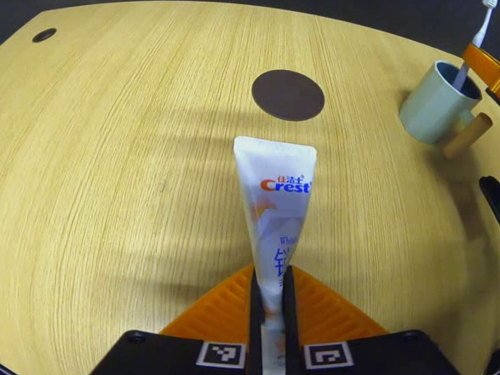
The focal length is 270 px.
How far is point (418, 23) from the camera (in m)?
0.586
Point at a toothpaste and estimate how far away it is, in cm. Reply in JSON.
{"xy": [276, 199], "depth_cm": 13.4}
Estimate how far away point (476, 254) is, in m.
0.278
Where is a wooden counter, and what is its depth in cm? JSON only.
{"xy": [67, 181], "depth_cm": 25.9}
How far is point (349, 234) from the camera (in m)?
0.277
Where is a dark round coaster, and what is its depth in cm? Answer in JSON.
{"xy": [288, 95], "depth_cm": 39.6}
